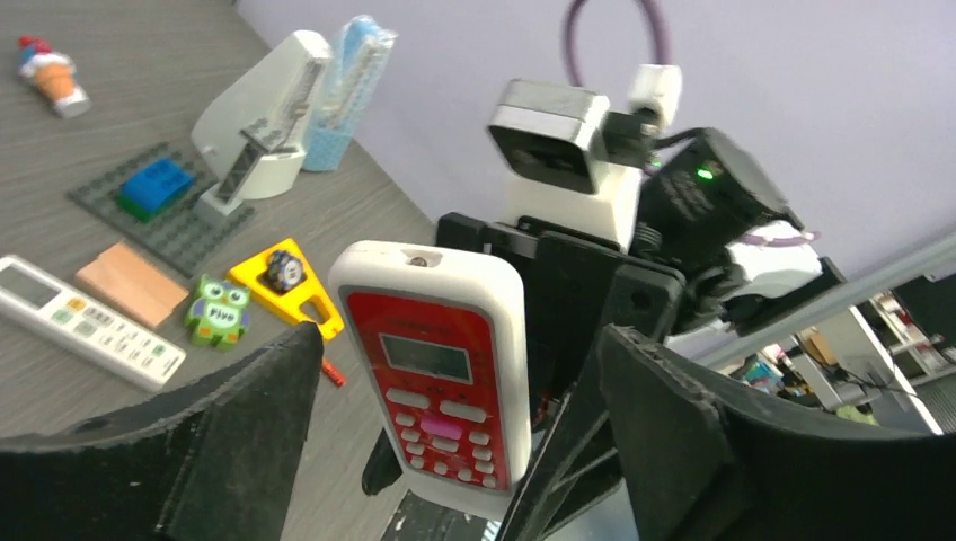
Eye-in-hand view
Q: How far should you strafe to line up with the long white remote control at (47, 307)? Tell me briefly.
A: 33.1 centimeters to the left, roughly.
Q: Teleop check — nudging the hand 31 centimeters forward, would it still be short of the long white remote control at (47, 307)?
A: No
